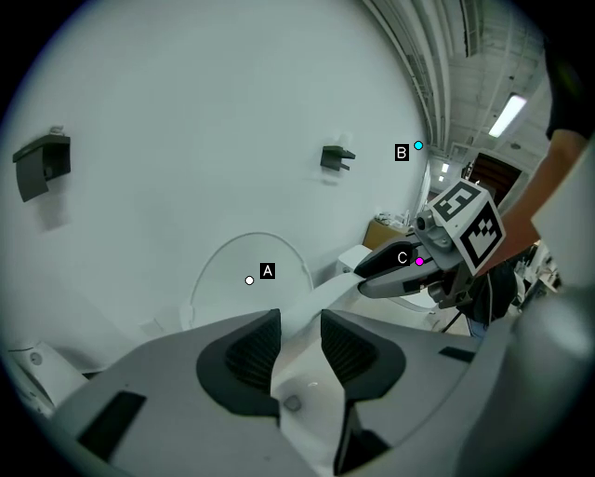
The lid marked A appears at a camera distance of 283 mm.
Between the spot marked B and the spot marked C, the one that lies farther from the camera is the spot marked B.
